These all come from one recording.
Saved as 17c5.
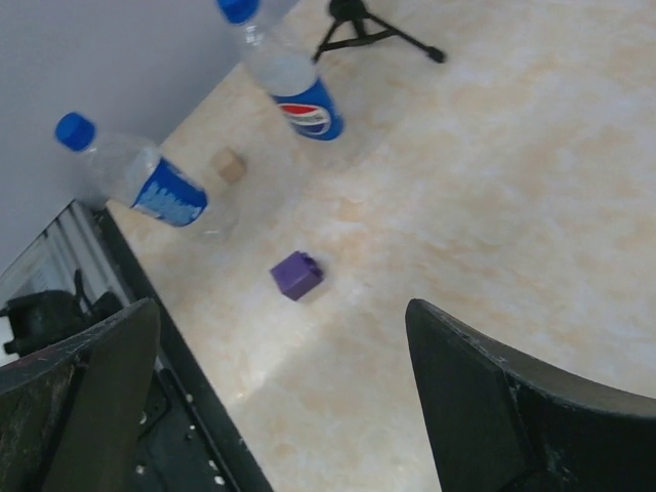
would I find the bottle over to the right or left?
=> left
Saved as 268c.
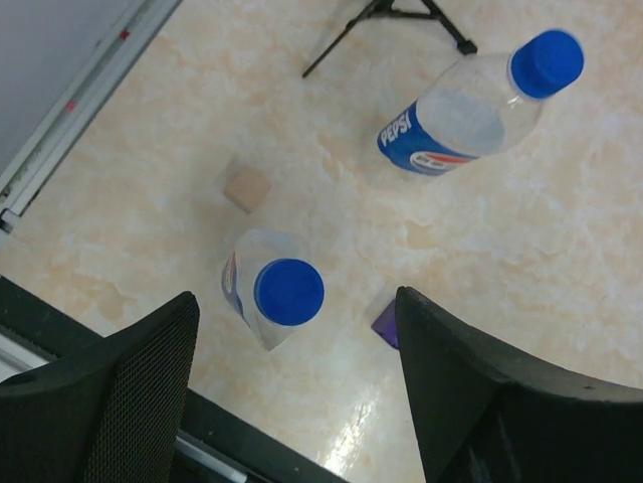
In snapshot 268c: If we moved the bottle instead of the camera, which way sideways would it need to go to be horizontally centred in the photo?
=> left
